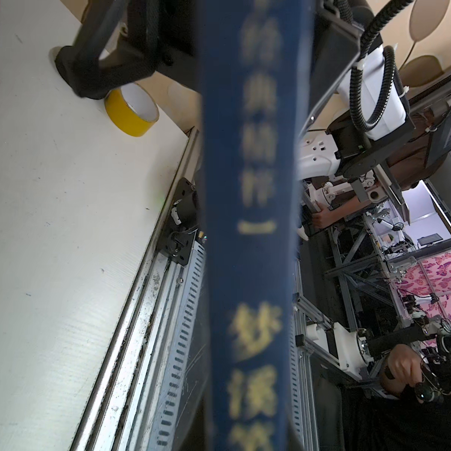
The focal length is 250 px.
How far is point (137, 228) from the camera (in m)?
0.44
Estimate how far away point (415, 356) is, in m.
0.73
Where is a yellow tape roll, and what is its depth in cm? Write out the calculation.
Location: (131, 108)
Endpoints: (115, 124), (147, 92)
Span in the image = sqrt((147 - 115)^2 + (124 - 92)^2) = 45 px
Real span ≈ 9.2 cm
Depth = focal length * real span / span in the image = 250 * 9.2 / 45 = 51.1 cm
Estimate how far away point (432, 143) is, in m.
0.60
